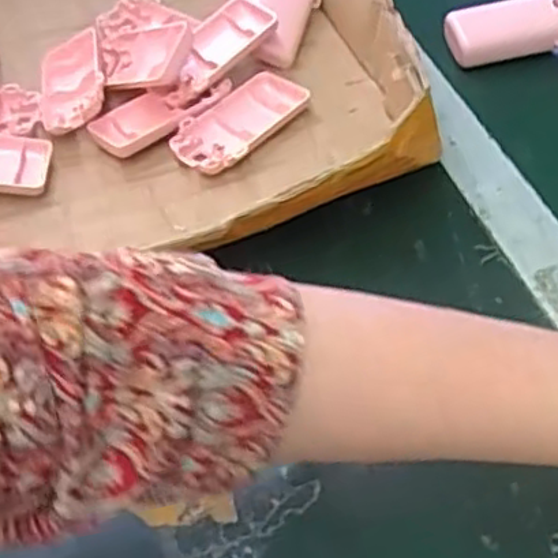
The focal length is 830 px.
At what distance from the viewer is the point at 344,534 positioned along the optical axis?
15.62 inches

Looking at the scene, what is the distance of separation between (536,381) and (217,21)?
0.386 m

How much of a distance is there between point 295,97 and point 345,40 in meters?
0.090

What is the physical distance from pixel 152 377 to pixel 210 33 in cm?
37.2

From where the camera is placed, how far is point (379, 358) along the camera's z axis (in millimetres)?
285

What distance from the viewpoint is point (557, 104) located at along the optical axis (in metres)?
0.618

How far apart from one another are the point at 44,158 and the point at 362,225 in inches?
8.35

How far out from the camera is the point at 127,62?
0.600 metres

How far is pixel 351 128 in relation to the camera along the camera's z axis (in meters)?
0.557

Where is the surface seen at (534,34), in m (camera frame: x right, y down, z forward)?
(0.185, -0.178, 0.594)

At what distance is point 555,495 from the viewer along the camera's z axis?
40.3 centimetres

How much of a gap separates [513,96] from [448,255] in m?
0.196

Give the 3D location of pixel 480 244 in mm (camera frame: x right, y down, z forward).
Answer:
(119, -21, 491)

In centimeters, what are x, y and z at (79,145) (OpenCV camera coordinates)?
(-13.4, -9.0, 55.2)

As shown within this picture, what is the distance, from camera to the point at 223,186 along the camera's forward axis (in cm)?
52.3

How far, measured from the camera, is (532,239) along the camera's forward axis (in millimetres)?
495

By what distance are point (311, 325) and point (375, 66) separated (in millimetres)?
350

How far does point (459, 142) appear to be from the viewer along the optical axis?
0.549 metres
